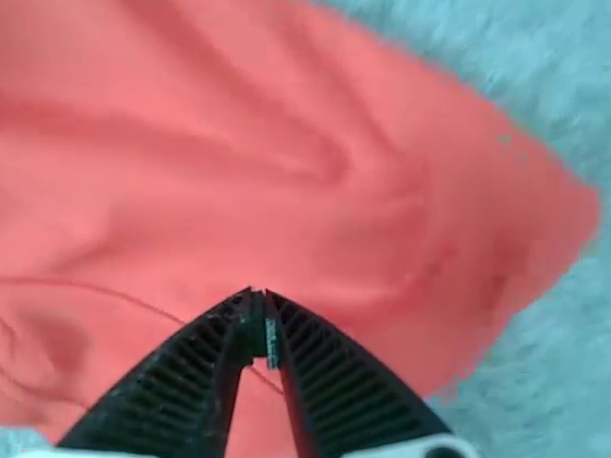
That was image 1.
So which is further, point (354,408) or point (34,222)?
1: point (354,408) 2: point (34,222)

2

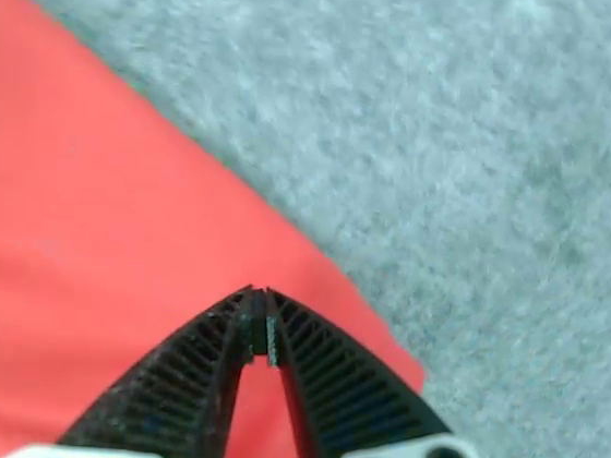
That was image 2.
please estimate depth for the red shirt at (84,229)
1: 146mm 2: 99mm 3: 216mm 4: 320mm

1

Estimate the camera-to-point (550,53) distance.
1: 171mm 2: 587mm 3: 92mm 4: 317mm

1

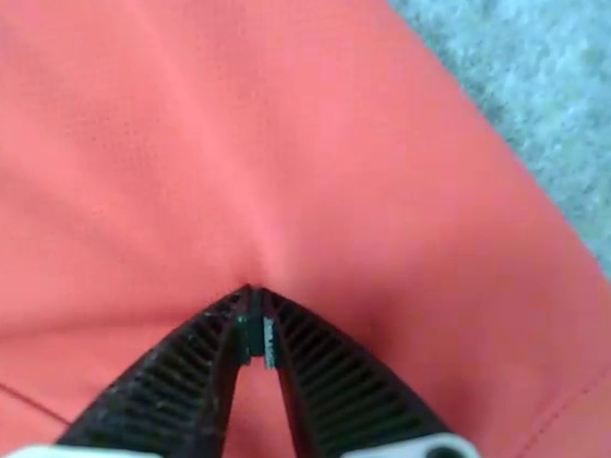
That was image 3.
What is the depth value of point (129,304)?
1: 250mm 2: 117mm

2

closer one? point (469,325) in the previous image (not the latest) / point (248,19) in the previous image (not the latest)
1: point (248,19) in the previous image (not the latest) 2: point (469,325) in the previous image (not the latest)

1

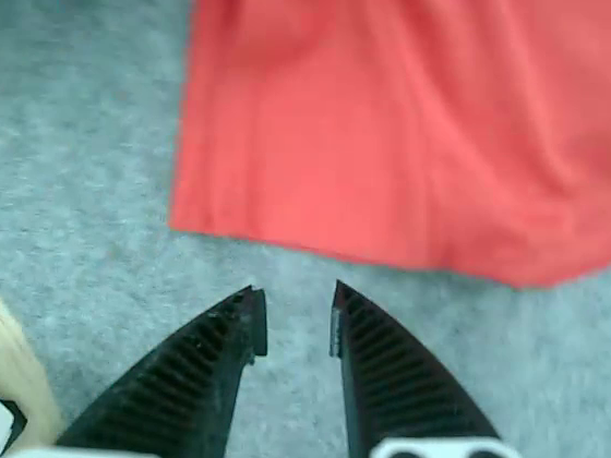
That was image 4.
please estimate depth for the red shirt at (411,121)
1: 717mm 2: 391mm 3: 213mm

3

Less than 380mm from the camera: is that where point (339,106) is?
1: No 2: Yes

2

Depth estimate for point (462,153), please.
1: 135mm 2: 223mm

2

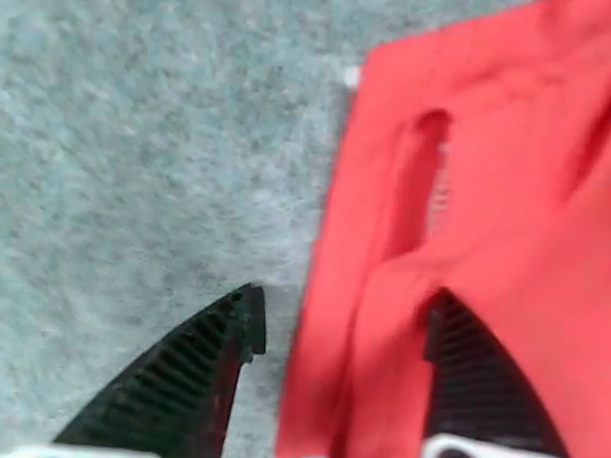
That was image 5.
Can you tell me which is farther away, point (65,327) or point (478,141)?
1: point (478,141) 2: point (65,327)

2

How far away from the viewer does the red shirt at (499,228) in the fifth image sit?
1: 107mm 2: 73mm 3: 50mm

1

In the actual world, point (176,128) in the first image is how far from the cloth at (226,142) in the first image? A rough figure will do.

15mm.

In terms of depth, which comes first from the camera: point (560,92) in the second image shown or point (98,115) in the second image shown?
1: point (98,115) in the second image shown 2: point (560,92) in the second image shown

1

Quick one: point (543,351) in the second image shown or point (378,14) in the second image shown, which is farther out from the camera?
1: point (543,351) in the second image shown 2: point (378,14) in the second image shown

1

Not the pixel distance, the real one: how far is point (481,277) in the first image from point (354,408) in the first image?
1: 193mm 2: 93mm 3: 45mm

2

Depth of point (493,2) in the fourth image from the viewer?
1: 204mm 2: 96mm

1

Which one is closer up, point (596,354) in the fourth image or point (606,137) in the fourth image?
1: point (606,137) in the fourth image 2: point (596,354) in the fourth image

1

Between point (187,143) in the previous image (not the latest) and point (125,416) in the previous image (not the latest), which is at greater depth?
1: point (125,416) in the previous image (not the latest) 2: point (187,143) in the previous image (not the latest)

2

